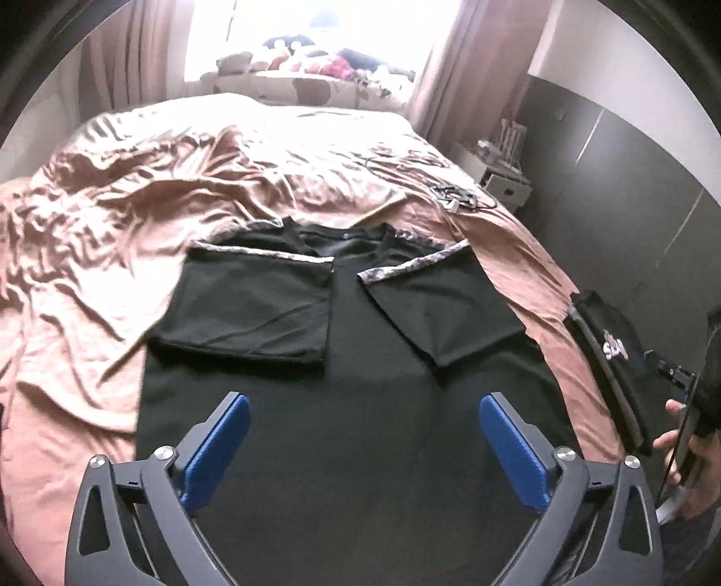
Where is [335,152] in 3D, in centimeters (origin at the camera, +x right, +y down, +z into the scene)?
(-7.6, -45.5, 69.1)

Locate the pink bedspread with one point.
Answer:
(113,253)

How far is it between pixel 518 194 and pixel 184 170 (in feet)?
5.258

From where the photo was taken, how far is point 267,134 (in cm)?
71.8

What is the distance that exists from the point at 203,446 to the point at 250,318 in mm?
267

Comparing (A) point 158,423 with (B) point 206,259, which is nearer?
(A) point 158,423

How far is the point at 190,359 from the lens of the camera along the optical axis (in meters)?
0.267

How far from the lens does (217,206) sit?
44.3 cm

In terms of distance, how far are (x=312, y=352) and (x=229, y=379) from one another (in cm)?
9.8

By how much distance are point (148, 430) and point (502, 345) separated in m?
0.472

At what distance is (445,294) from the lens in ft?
1.406

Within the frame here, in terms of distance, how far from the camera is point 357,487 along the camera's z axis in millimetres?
225

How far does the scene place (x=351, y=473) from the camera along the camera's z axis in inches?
9.16

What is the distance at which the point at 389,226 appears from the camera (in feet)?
1.659

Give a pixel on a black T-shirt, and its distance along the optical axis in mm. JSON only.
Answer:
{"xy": [343, 383], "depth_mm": 296}

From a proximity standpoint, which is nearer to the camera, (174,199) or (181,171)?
(174,199)

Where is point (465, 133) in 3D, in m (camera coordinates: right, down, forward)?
(0.613, -1.063, 1.311)

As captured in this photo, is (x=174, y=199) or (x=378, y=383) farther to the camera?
(x=174, y=199)

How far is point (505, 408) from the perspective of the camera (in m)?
0.094
